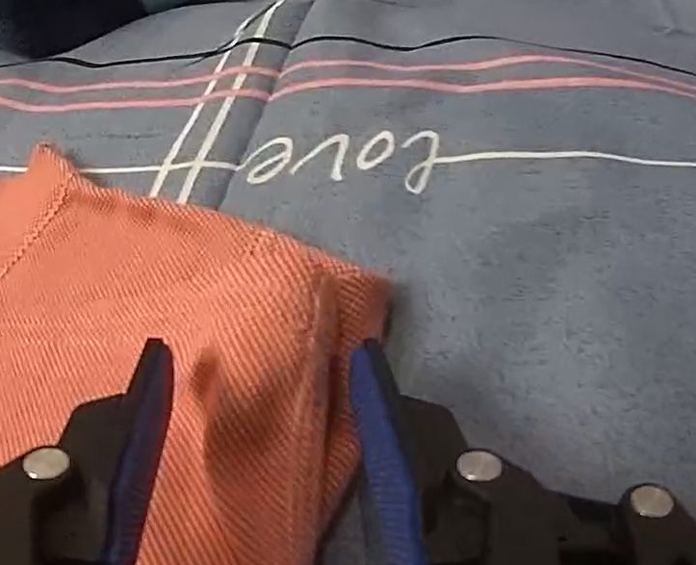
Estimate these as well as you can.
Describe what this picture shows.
A gripper with two dark, blue-padded jaws is over an orange ribbed cloth lying on a blue-grey fabric surface with pink, white and black lines and the word "love".
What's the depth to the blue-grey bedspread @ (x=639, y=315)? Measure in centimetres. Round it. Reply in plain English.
From where the picture was taken, the blue-grey bedspread @ (x=639, y=315) is about 15 centimeters away.
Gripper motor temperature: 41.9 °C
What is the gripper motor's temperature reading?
41.9 °C
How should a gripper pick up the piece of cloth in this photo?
Pinch a raised fold of the fabric between the jaws and lift it gently.
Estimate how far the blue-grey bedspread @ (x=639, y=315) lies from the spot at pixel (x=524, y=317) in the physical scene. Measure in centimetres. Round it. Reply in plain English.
Between the spot at pixel (x=524, y=317) and the blue-grey bedspread @ (x=639, y=315), the distance is 3 centimeters.
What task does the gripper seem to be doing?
It seems to be grasping or folding an orange cloth.
